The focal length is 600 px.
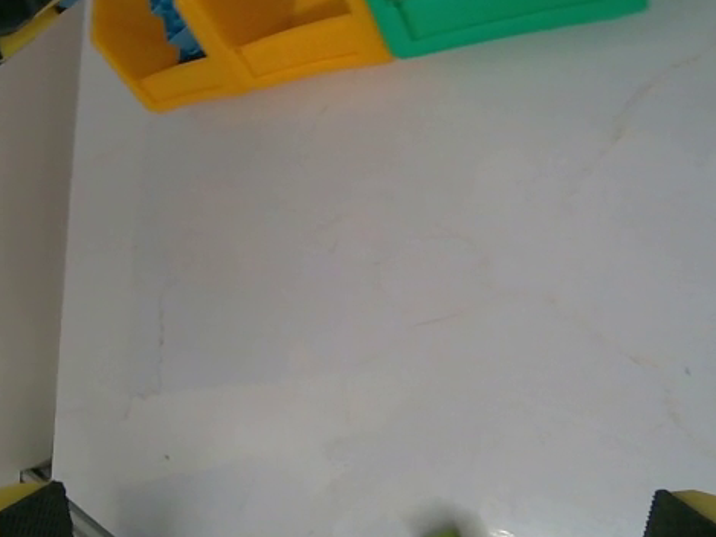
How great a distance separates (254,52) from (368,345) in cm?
18.7

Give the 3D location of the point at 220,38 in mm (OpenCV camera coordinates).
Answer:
(-82, -137, 364)

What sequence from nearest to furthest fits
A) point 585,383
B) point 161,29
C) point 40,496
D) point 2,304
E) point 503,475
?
point 40,496
point 585,383
point 503,475
point 161,29
point 2,304

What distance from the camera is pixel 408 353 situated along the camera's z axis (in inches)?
12.98

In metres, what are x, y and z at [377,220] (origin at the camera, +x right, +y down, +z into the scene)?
(0.011, -0.028, 0.350)

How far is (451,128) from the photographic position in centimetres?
32.1

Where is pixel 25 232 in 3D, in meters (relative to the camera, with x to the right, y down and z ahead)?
(-0.375, -0.040, 0.670)

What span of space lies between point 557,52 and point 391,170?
0.347 ft

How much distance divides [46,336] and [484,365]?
58.4 centimetres

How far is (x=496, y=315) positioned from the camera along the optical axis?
0.30 metres

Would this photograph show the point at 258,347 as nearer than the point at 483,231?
No

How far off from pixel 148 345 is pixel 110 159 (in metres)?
0.19

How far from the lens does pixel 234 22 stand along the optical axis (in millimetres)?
368

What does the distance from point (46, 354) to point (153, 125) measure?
1.121 ft

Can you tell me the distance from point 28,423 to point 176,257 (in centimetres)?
36.3

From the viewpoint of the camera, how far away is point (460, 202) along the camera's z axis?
0.31 meters

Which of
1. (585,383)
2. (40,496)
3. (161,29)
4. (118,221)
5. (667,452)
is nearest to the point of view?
(40,496)

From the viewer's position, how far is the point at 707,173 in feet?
0.79

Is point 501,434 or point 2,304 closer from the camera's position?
point 501,434

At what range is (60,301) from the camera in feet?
2.30

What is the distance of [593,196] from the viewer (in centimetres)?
26.9

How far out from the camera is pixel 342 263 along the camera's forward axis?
366 millimetres
